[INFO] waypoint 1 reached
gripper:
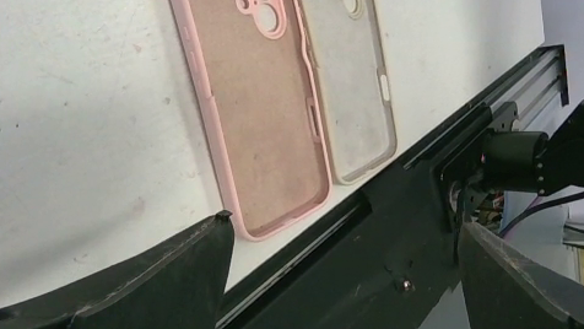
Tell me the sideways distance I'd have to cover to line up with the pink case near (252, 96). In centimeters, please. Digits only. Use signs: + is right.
-5.7
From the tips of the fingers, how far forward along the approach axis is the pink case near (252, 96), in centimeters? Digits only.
12.3
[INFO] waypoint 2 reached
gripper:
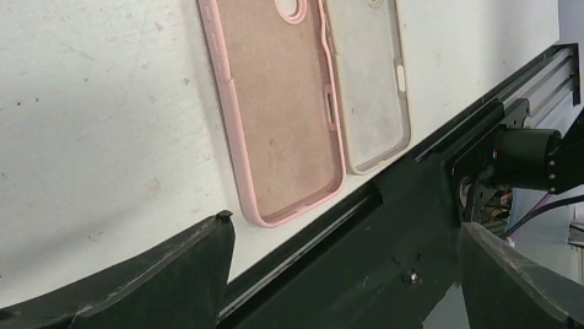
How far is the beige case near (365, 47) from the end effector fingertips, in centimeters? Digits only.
20.9
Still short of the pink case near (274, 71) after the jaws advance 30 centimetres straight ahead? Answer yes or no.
no
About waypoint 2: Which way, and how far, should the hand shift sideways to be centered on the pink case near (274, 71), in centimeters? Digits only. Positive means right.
-4.5
